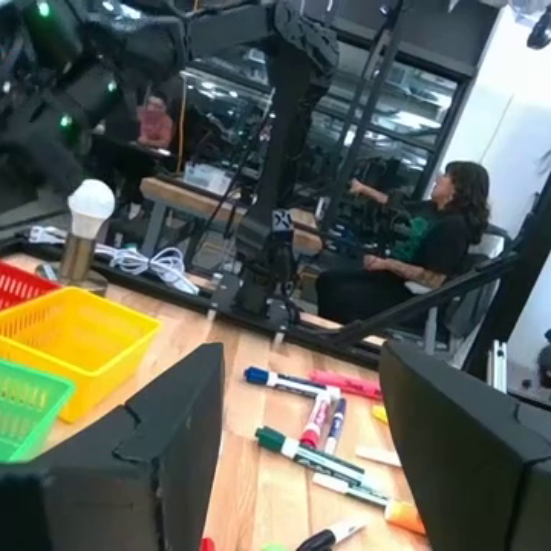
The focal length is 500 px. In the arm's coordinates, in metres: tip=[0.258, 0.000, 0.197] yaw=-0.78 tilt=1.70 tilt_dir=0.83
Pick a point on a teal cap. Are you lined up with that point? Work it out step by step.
Teal cap: pixel (270, 436)
Going straight down, the gripper lands: below the image
Error right in the image ~ 0.052 m
Error up in the image ~ 0.323 m
Image right, in the arm's axes = (cos(yaw), sin(yaw)) = (cos(-0.78), sin(-0.78)) = (0.711, -0.703)
Image up, in the arm's axes = (-sin(yaw), cos(yaw)) = (0.703, 0.711)
Move = error right * image right + error up * image up = 0.052 * (0.711, -0.703) + 0.323 * (0.703, 0.711) = (0.264, 0.193) m
Target = tip + move = (0.258, 0.000) + (0.264, 0.193) = (0.522, 0.193) m
Distance to move = sqrt(0.264**2 + 0.193**2) = 0.327 m
Lined up (within 0.02 m)? 0.327 >= 0.02, so no
